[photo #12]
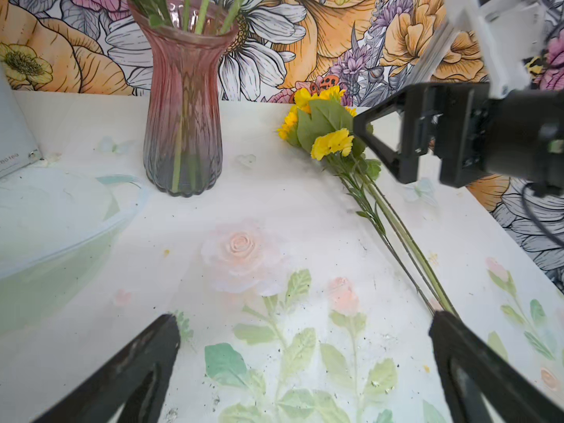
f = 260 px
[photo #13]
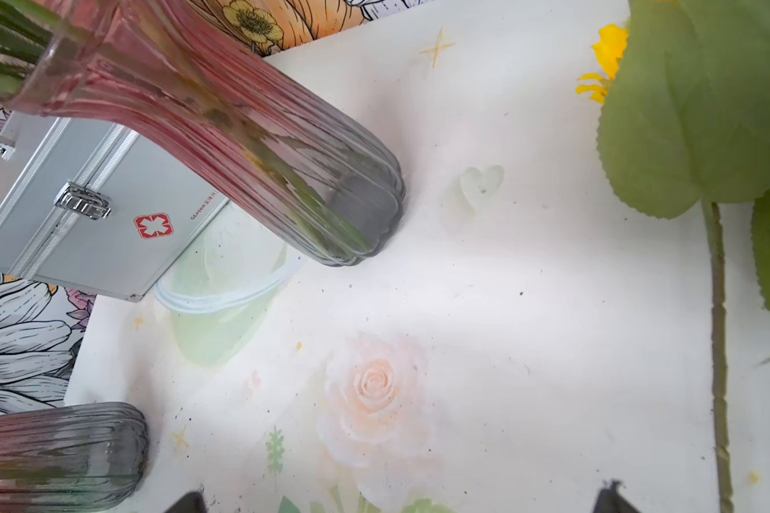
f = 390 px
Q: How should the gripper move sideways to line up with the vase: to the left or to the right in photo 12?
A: left
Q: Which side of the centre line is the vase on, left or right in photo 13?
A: left
